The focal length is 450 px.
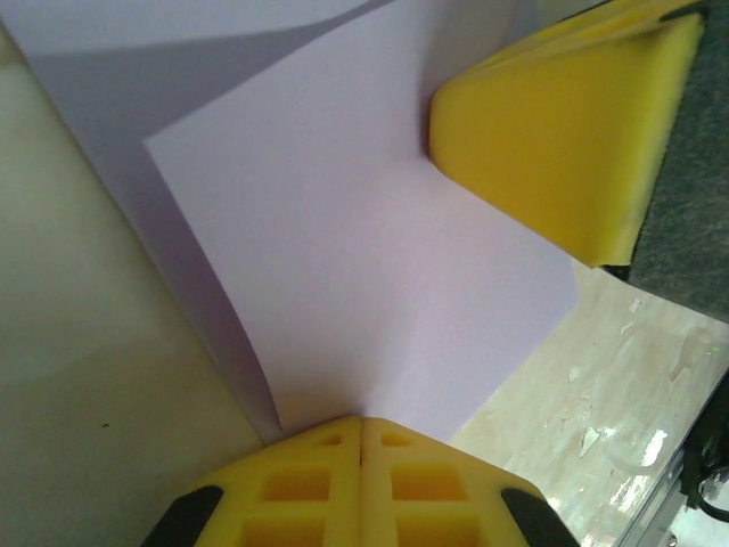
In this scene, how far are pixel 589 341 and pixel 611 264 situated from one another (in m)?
0.106

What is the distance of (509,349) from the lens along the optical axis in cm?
12.6

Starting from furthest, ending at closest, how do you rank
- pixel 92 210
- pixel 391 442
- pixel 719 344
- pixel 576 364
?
1. pixel 719 344
2. pixel 576 364
3. pixel 391 442
4. pixel 92 210

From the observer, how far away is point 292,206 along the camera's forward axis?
0.241 feet

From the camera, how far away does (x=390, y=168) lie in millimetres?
84

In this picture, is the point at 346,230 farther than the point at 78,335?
Yes

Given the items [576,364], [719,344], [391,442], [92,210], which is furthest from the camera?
[719,344]

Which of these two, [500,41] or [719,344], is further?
[719,344]

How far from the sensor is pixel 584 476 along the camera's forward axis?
187 mm

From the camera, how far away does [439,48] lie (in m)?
0.085

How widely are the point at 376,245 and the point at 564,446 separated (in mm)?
128

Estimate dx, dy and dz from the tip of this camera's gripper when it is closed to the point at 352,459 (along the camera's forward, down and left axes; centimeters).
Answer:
(-2.2, -0.5, 0.2)

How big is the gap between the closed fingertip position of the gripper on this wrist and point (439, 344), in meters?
0.029

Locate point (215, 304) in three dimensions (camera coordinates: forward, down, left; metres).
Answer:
(0.069, 0.004, 0.022)

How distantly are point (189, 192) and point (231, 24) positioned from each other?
0.078 feet

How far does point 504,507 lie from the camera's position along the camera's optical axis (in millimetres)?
59

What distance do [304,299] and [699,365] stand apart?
28.9cm

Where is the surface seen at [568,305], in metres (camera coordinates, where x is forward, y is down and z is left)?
(0.142, 0.009, -0.068)

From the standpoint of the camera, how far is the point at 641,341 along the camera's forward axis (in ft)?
0.635

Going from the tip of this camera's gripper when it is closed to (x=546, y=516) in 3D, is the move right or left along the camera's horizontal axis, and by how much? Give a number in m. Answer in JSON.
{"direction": "right", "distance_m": 0.024}

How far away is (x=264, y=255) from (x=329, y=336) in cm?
2.1

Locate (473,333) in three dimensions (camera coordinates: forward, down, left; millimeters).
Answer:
(113, 14, -29)

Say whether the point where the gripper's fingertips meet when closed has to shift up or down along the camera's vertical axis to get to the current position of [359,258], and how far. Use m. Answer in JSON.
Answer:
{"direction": "up", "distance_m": 0.038}

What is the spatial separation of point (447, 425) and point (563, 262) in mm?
60

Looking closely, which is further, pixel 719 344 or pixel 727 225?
pixel 719 344

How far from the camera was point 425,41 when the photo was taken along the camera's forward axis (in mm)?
83

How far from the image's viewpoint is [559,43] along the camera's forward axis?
0.223 feet
